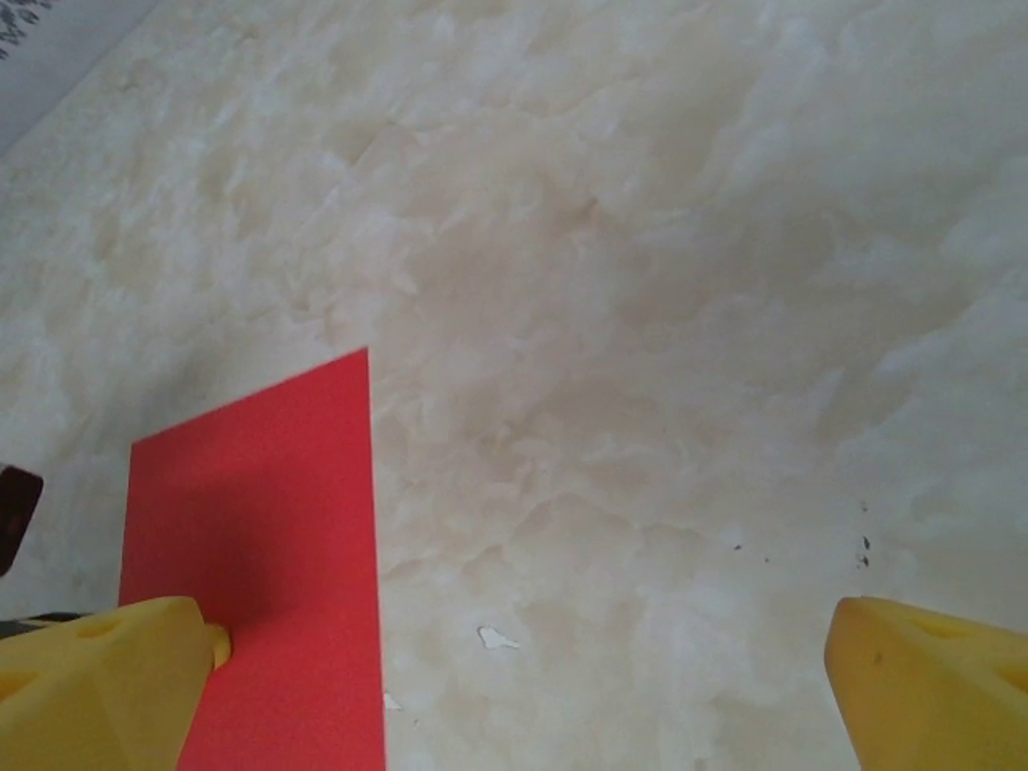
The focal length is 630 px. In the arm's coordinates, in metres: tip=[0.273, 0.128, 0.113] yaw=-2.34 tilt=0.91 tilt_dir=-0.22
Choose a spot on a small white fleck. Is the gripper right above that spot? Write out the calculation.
Small white fleck: at (493, 641)
Spot straight below the gripper: (724, 604)
Error right in the picture ≈ -0.079 m
Error up in the picture ≈ -0.014 m
Picture right, in the arm's axes = (cos(yaw), sin(yaw)) = (cos(-2.34), sin(-2.34)) = (-0.696, -0.718)
Picture up, in the arm's axes = (-sin(yaw), cos(yaw)) = (0.718, -0.696)
Move = error right × picture right + error up × picture up = -0.079 × (-0.696, -0.718) + (-0.014) × (0.718, -0.696) = (0.045, 0.066) m
New position = tip + move = (0.273, 0.128) + (0.045, 0.066) = (0.318, 0.194) m
Distance to move = √(0.045² + 0.066²) = 0.080 m
Lined up (within 0.02 m)? 0.080 ≥ 0.02, so no
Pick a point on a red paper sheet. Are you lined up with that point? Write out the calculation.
Red paper sheet: at (251, 514)
Spot straight below the gripper: (724, 604)
Error right in the picture ≈ -0.217 m
Error up in the picture ≈ 0.037 m
Picture right, in the arm's axes = (cos(yaw), sin(yaw)) = (cos(-2.34), sin(-2.34)) = (-0.696, -0.718)
Picture up, in the arm's axes = (-sin(yaw), cos(yaw)) = (0.718, -0.696)
Move = error right × picture right + error up × picture up = -0.217 × (-0.696, -0.718) + 0.037 × (0.718, -0.696) = (0.178, 0.130) m
New position = tip + move = (0.273, 0.128) + (0.178, 0.130) = (0.451, 0.258) m
Distance to move = √(0.178² + 0.130²) = 0.220 m
Lined up (within 0.02 m)? 0.220 ≥ 0.02, so no
